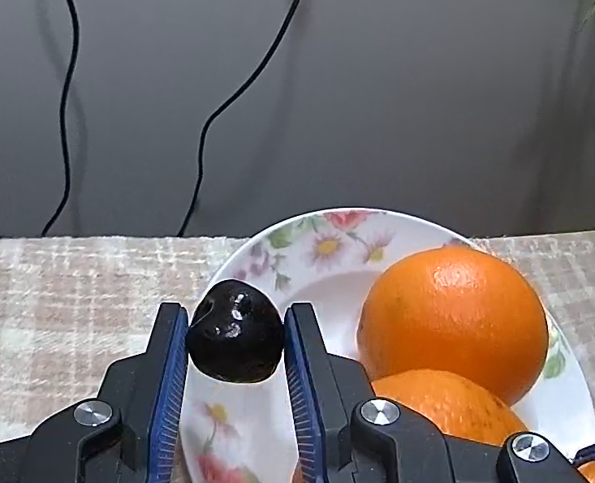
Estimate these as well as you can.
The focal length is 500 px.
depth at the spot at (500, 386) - 164 millimeters
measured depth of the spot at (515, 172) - 564 millimeters
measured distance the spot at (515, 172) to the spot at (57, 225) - 511 millimeters
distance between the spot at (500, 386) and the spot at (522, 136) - 430 millimeters
